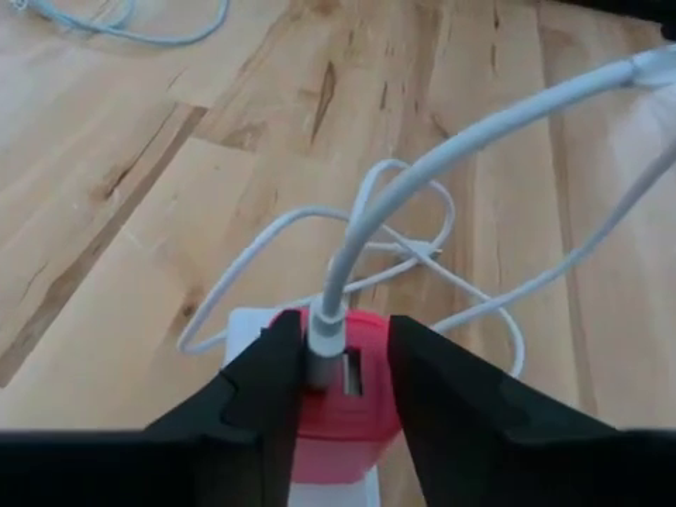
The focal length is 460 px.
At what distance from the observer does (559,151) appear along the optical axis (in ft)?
1.028

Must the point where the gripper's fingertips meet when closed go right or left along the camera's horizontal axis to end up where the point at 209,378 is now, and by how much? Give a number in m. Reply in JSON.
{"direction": "left", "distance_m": 0.052}

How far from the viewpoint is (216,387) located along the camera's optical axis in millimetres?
66

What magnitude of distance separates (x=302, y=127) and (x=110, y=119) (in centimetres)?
11.6

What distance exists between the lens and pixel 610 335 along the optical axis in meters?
0.224

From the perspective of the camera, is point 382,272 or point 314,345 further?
point 382,272

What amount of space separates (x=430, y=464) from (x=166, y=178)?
8.22 inches

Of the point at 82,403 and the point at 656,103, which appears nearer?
the point at 82,403

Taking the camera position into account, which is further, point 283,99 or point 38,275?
point 283,99

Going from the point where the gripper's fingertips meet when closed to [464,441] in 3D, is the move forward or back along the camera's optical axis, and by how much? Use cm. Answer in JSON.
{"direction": "back", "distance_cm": 4.1}

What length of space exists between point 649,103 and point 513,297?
10.09 inches

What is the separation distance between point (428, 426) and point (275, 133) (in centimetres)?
23.2

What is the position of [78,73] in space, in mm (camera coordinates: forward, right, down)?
(287, -172, -119)

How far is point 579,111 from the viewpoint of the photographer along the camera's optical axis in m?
0.349

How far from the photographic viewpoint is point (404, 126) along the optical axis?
0.997 feet

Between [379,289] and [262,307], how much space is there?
0.056 m

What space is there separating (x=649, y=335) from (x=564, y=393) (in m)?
0.064

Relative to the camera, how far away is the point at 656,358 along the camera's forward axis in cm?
22.1

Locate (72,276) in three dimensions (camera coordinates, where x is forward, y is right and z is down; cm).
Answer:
(18.9, -11.6, 1.0)

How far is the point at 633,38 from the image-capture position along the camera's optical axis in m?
0.450

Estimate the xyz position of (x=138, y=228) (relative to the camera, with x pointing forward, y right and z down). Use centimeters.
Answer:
(21.5, -9.7, -1.2)

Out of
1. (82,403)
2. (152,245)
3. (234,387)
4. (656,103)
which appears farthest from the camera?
(656,103)

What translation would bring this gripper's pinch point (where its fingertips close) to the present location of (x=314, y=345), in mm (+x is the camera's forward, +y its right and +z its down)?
(-20, -6, -2)

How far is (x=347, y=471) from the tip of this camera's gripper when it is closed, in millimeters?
38

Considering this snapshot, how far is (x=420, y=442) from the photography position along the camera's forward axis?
0.279ft

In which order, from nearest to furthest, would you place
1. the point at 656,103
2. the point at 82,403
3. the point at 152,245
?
the point at 82,403
the point at 152,245
the point at 656,103

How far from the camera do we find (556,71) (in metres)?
0.384
